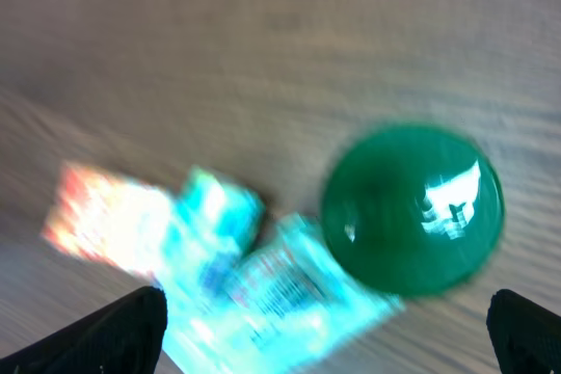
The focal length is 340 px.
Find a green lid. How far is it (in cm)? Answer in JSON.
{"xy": [411, 209], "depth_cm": 11.7}
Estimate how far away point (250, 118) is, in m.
0.219
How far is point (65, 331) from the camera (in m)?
0.067
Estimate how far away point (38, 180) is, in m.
0.241
